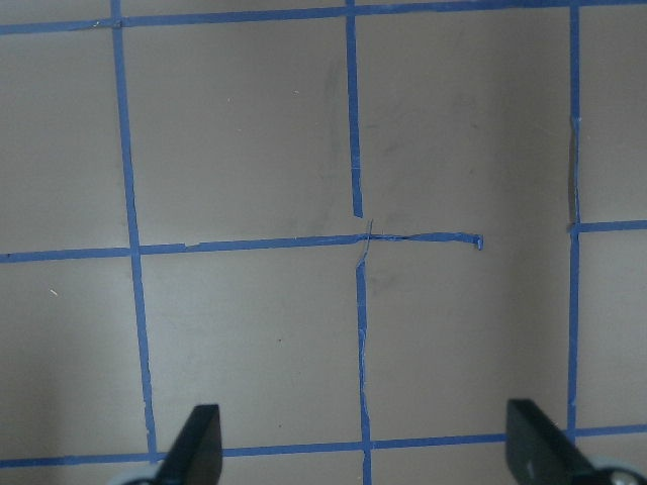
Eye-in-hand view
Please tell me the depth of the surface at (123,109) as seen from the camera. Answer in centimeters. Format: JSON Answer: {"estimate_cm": 49}
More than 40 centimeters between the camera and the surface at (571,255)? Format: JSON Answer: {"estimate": true}
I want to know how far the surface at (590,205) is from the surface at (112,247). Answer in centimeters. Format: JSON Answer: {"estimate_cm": 52}
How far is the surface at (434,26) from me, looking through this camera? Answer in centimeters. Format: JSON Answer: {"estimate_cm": 48}
